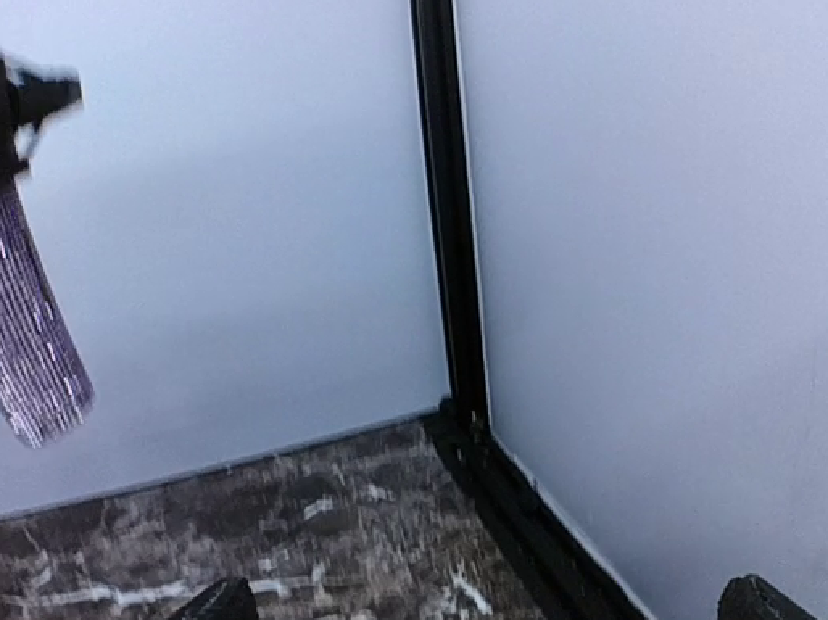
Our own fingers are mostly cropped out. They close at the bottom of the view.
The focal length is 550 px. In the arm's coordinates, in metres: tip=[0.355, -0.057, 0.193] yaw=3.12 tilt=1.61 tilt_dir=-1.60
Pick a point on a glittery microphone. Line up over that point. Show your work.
Glittery microphone: at (26, 337)
Going straight down, the gripper lands: below the image
Gap right in the image ~ -0.145 m
Gap up in the image ~ 0.058 m
Image right, in the arm's axes = (cos(yaw), sin(yaw)) = (cos(3.12), sin(3.12)) = (-1.000, 0.022)
Image up, in the arm's axes = (-sin(yaw), cos(yaw)) = (-0.022, -1.000)
Move = gap right * image right + gap up * image up = -0.145 * (-1.000, 0.022) + 0.058 * (-0.022, -1.000) = (0.144, -0.061) m
Target = tip + move = (0.355, -0.057) + (0.144, -0.061) = (0.499, -0.118) m
Length of the move = sqrt(0.144**2 + (-0.061)**2) = 0.156 m
Lined up before moving (within 0.02 m)? 0.156 >= 0.02, so no
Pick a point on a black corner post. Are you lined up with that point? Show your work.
Black corner post: at (445, 190)
Going straight down, the gripper lands: below the image
Gap right in the image ~ -0.036 m
Gap up in the image ~ 0.428 m
Image right, in the arm's axes = (cos(yaw), sin(yaw)) = (cos(3.12), sin(3.12)) = (-1.000, 0.022)
Image up, in the arm's axes = (-sin(yaw), cos(yaw)) = (-0.022, -1.000)
Move = gap right * image right + gap up * image up = -0.036 * (-1.000, 0.022) + 0.428 * (-0.022, -1.000) = (0.027, -0.429) m
Target = tip + move = (0.355, -0.057) + (0.027, -0.429) = (0.382, -0.486) m
Length of the move = sqrt(0.027**2 + (-0.429)**2) = 0.430 m
Lined up (within 0.02 m)? 0.430 >= 0.02, so no
